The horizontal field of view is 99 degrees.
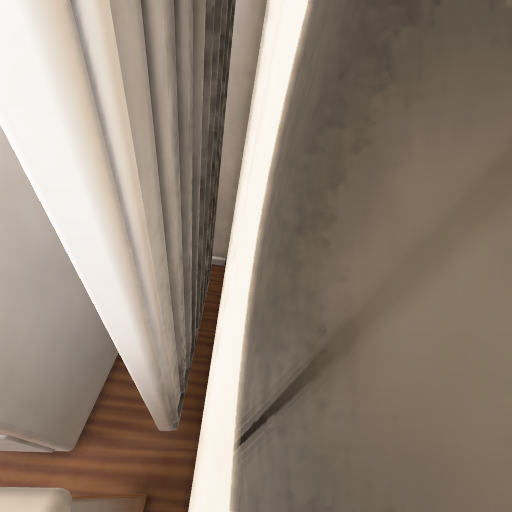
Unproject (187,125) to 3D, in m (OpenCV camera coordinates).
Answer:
(-0.101, -0.193, 0.322)

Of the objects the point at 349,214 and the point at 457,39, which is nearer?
the point at 457,39

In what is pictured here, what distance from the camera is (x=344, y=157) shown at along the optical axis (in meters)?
0.136

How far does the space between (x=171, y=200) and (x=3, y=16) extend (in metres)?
0.201

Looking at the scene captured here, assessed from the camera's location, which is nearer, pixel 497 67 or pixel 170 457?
pixel 497 67

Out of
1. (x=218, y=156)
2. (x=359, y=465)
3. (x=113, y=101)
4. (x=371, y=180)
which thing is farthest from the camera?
(x=218, y=156)

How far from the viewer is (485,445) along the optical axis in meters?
0.048

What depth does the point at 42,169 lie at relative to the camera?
15.2 cm

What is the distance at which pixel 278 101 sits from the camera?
1.9 centimetres

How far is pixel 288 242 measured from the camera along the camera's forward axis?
23.3 centimetres

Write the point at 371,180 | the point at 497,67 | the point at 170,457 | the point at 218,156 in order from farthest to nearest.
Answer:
the point at 170,457, the point at 218,156, the point at 371,180, the point at 497,67

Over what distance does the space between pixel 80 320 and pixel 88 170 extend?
33.66 inches

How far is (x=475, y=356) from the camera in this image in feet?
0.172

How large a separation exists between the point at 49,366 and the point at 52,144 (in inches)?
32.54

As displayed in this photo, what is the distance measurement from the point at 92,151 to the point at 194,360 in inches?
49.18

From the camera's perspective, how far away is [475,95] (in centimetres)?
6.2

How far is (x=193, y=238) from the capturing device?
578mm

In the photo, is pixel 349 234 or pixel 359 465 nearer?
pixel 359 465

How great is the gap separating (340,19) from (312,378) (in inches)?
10.89

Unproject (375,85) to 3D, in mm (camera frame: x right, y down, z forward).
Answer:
(62, -89, 113)

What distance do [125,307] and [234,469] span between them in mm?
310

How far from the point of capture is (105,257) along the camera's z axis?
209 millimetres

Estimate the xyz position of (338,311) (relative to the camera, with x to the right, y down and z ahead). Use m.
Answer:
(0.044, 0.029, 0.116)
